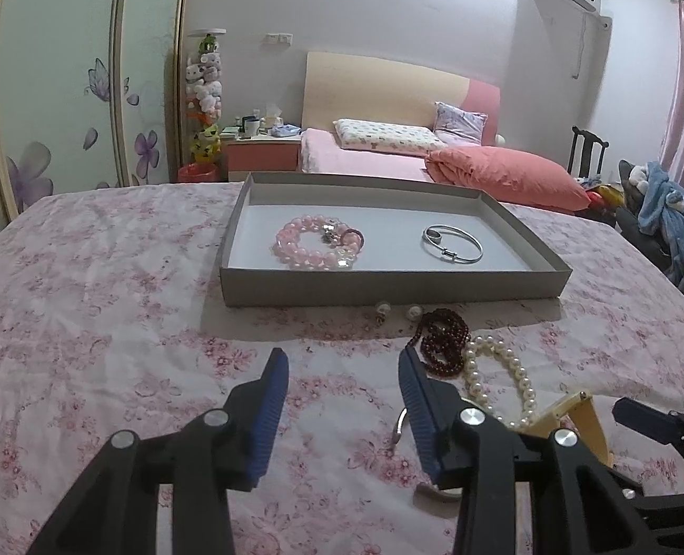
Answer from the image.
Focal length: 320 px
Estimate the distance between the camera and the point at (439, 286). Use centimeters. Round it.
25

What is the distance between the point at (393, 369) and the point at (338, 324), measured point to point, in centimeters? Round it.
5

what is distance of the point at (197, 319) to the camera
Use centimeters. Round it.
21

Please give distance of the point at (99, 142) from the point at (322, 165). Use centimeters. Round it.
105

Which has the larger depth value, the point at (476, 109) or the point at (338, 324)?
point at (476, 109)

